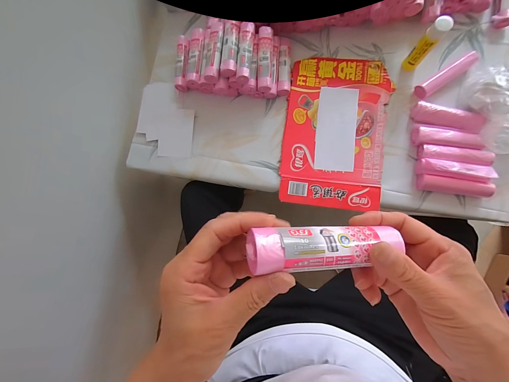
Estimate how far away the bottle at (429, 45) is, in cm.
41.8
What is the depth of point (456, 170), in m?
0.40
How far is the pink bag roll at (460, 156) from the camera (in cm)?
42.9
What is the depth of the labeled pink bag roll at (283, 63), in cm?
47.9
